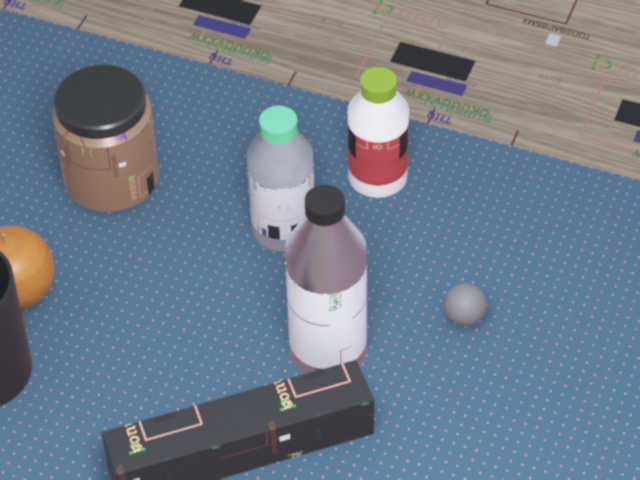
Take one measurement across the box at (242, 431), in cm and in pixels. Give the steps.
Real size: about 20.7 cm
Edge pixels: (109, 470), (371, 395)
Size in pixels = sqrt((371 - 109)^2 + (470 - 395)^2) = 273 px
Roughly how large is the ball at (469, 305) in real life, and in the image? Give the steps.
Real size: about 3.4 cm
Edge pixels: (444, 305), (486, 305)
Size in pixels = 486 - 444 = 42 px
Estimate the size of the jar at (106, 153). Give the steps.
Real size: about 12.5 cm
Edge pixels: (96, 65), (113, 210)
Size in pixels = sqrt((113 - 96)^2 + (210 - 65)^2) = 146 px
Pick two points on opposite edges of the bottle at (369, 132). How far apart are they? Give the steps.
Real size: about 5.0 cm
Edge pixels: (348, 132), (407, 132)
Size in pixels = 407 - 348 = 59 px
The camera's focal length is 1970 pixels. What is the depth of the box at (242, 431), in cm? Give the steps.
Depth = focal length * real size / size in pixels = 1970 * 20.7 / 273 = 149.4 cm
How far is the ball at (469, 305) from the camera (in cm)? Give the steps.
Depth = focal length * real size / size in pixels = 1970 * 3.4 / 42 = 159.5 cm
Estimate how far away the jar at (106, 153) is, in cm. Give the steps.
Depth = focal length * real size / size in pixels = 1970 * 12.5 / 146 = 168.7 cm
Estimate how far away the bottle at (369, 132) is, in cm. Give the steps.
Depth = focal length * real size / size in pixels = 1970 * 5.0 / 59 = 166.9 cm
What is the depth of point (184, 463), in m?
1.485
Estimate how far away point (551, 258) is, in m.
1.655
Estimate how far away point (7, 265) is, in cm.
151.4
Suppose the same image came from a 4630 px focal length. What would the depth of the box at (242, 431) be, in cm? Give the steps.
Depth = focal length * real size / size in pixels = 4630 * 20.7 / 273 = 351.1 cm
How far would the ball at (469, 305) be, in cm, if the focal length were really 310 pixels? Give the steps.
Depth = focal length * real size / size in pixels = 310 * 3.4 / 42 = 25.1 cm
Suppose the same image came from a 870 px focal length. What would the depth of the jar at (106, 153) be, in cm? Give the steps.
Depth = focal length * real size / size in pixels = 870 * 12.5 / 146 = 74.5 cm
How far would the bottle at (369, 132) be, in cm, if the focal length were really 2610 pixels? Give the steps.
Depth = focal length * real size / size in pixels = 2610 * 5.0 / 59 = 221.2 cm
